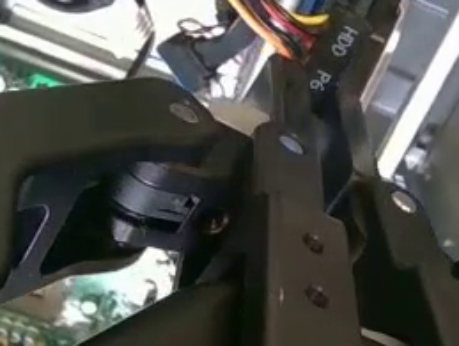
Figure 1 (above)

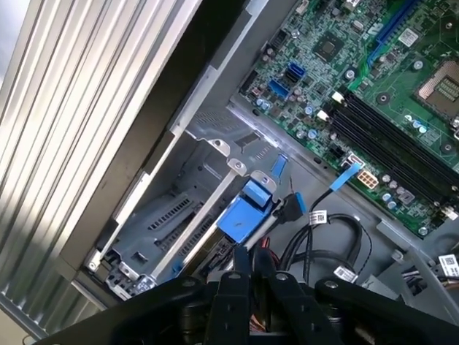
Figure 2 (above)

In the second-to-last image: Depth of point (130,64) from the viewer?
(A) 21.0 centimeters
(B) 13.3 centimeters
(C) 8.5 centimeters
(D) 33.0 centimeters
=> D
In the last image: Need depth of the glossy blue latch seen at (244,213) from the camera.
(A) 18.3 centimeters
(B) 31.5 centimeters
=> A
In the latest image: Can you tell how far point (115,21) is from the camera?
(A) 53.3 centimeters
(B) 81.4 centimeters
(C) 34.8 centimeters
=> C
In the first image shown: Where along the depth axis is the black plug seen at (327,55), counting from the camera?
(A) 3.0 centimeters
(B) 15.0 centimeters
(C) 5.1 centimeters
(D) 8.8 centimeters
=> B
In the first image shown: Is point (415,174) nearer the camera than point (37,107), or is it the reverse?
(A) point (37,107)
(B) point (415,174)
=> A
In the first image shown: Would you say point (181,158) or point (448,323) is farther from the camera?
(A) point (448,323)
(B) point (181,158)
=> B
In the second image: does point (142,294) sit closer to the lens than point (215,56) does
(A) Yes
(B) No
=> A
